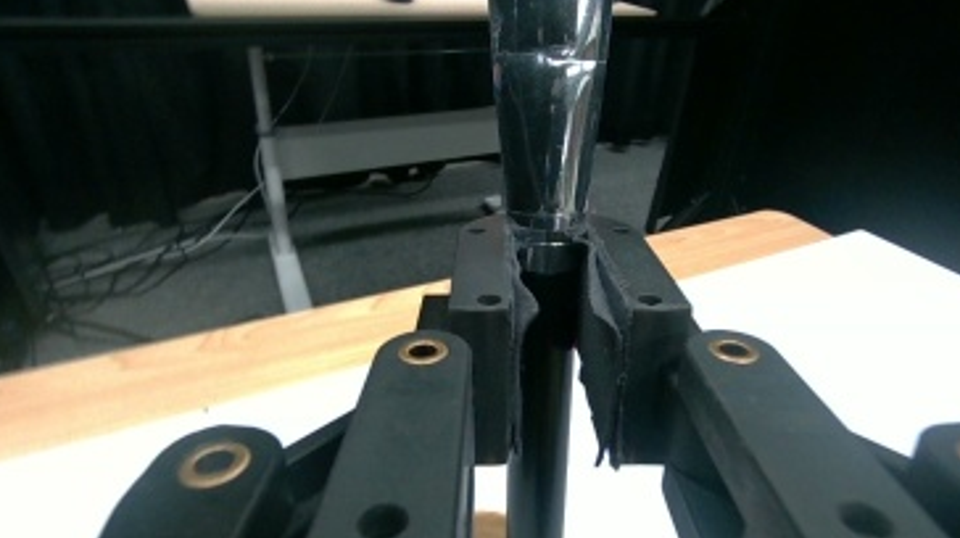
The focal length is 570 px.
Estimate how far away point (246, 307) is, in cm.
156.5
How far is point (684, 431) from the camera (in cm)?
7.6
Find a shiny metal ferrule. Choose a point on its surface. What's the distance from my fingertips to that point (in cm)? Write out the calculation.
Where the fingertips would meet: pixel (554, 297), depth: about 11.2 cm
Shiny metal ferrule: pixel (547, 9), depth: about 7.8 cm
Forward = object depth - fingertip depth = 7.8 - 11.2 = -3.4 cm
Right of the fingertips: about -0.4 cm
Down from the fingertips: about -4.0 cm
Total distance = sqrt(forward^2 + right^2 + down^2) = sqrt((-3.4)^2 + (-0.4)^2 + (-4.0)^2) = 5.3 cm
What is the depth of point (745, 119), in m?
1.280
